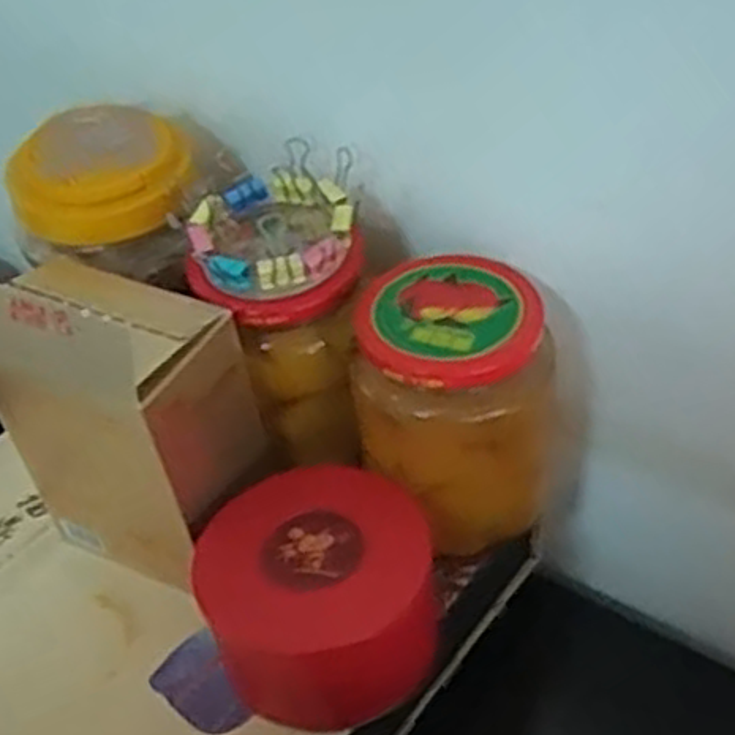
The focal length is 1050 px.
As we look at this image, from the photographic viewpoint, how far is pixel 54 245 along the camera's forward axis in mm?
518

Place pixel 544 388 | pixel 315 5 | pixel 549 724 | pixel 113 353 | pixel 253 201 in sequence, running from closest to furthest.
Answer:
pixel 113 353
pixel 544 388
pixel 253 201
pixel 315 5
pixel 549 724

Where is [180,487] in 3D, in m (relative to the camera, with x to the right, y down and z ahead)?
(-0.081, 0.053, 0.469)

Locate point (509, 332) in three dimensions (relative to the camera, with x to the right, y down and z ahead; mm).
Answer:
(61, -15, 446)

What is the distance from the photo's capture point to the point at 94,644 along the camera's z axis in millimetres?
509

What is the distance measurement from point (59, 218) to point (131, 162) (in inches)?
1.70

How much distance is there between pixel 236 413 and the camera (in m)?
0.484

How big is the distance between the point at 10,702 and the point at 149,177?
0.824ft

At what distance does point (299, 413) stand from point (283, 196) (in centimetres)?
10.5

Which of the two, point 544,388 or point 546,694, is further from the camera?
point 546,694

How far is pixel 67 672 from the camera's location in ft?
1.639

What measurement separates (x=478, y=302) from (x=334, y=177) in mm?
93

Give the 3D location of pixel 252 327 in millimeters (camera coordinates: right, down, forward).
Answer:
(-52, -18, 483)

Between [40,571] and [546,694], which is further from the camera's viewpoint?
[546,694]

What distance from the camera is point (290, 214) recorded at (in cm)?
50.7

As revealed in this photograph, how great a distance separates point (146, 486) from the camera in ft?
1.545

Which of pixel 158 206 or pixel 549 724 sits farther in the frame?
pixel 549 724

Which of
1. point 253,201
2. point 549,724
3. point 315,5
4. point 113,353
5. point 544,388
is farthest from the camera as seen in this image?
point 549,724

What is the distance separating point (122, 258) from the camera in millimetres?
518

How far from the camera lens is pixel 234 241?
0.498m

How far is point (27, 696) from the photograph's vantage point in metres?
0.493

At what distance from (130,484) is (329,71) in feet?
1.037

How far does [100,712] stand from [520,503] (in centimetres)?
21.3
